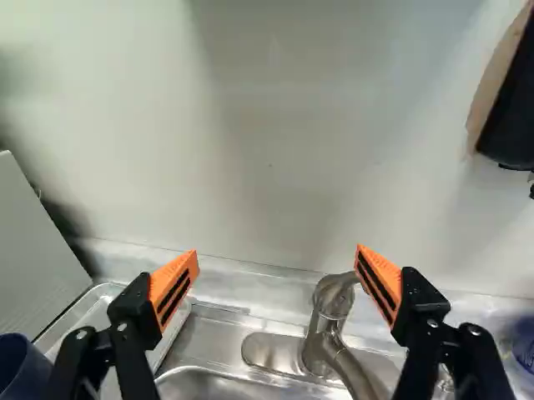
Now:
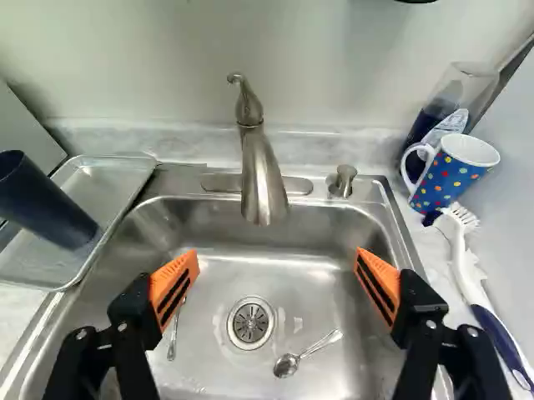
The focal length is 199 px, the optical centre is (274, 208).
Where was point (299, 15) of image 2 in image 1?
[399, 186]
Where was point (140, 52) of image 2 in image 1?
[204, 199]
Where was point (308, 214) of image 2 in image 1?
out of view
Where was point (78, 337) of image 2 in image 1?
on the gripper
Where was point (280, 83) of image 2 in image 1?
[360, 241]
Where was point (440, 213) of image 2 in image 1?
out of view
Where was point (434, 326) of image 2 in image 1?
on the gripper
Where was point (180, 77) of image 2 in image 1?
[242, 224]
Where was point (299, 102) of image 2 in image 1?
hidden
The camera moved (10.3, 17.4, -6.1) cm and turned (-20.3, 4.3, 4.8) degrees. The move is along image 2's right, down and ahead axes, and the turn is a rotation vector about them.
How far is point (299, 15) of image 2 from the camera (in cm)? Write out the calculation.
In image 1: (399, 186)
Lens distortion: small
Corrected for the turn = (399, 186) rotated by (20.3, -4.3, -4.8) degrees = (387, 100)
Disparity in x = 387 - 299 = 88 px
Pixels from centre = 387 - 274 = 113 px
Depth = (focal length · move right - pixels from centre · move ahead) / disparity = (199 · 10.3 - 113 · (-6.1)) / 88 = (2049.7 - (-689.3)) / 88 = 2739 / 88 = 31.1 cm
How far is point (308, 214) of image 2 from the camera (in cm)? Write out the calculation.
In image 1: out of view, so can't triangulate
Depth by eye ≈ 45.9 cm
